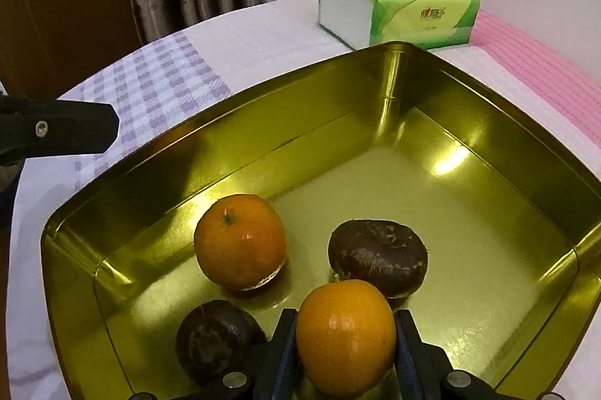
Is the 2.2 centimeters finger gap wide enough to fit the orange at (346, 330)? no
Toward the gold tin tray at (386, 131): does the orange at (346, 330) go closer to the camera or farther from the camera? farther
Picture-wise, does getting the gold tin tray at (386, 131) to the orange at (346, 330) require moving it down or up? down
